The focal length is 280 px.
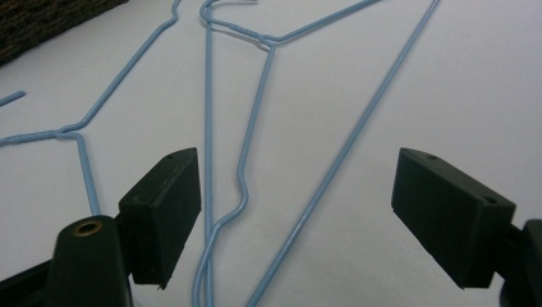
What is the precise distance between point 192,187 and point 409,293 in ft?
0.419

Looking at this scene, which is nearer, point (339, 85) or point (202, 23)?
point (339, 85)

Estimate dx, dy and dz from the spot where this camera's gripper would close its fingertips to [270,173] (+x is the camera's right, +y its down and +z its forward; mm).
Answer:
(-9, 7, 74)

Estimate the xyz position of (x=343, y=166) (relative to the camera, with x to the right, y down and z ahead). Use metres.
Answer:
(0.048, 0.009, 0.185)

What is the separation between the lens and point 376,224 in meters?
0.163

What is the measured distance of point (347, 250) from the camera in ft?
0.516

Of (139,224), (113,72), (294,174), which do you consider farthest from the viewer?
(113,72)

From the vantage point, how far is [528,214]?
161mm

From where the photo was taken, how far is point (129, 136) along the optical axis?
0.211 metres

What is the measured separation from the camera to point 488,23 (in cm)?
25.4

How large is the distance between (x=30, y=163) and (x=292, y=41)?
23.2cm

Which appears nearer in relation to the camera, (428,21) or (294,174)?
(294,174)

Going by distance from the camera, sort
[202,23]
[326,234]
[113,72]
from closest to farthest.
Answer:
[326,234]
[113,72]
[202,23]

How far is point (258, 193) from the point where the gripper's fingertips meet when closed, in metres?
0.072

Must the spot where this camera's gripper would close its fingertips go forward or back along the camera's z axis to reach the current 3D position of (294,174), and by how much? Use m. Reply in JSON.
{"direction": "forward", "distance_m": 0.073}

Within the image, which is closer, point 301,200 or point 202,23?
point 301,200

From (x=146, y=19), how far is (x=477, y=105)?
1.031 ft

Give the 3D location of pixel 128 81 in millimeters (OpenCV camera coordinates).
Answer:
(-125, -63, 243)

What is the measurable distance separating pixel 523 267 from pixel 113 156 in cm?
22.3

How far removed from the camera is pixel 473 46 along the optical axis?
0.784 ft

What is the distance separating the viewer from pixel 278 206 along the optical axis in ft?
0.571

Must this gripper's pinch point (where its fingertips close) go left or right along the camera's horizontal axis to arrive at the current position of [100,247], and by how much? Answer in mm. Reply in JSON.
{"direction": "left", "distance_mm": 44}

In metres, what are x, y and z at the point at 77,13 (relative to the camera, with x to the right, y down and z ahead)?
(-0.197, -0.143, 0.281)

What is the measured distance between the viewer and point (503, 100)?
206 millimetres

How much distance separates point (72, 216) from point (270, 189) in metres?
0.130

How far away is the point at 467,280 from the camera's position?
71 millimetres
